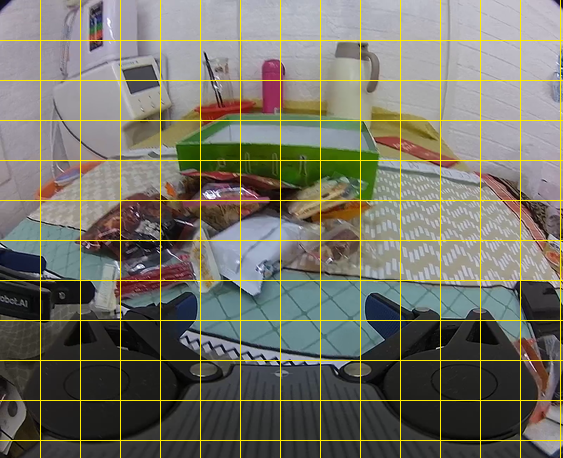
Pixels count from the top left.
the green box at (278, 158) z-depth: 327 millimetres
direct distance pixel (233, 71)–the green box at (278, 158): 630 millimetres
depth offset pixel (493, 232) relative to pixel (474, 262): 45 millimetres
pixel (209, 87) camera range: 674 millimetres
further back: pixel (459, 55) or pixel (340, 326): Pixel (459, 55)
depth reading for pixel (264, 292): 214 millimetres
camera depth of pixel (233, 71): 753 millimetres
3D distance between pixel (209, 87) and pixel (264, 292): 687 millimetres
